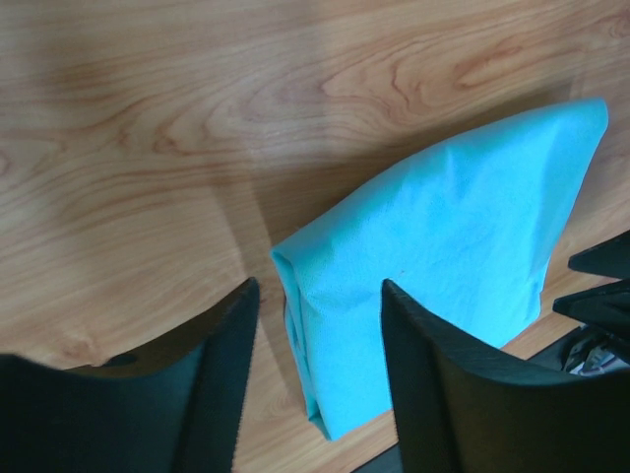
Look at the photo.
### hand lined up w/ the cloth at (463, 222) to within 2 inches?
No

### How far must I push the gripper forward so the fingertips line up with the cloth at (463, 222) in inches? Roughly is fine. Use a full sentence.
In the gripper's forward direction, the gap from the tips to the cloth at (463, 222) measures 3 inches.

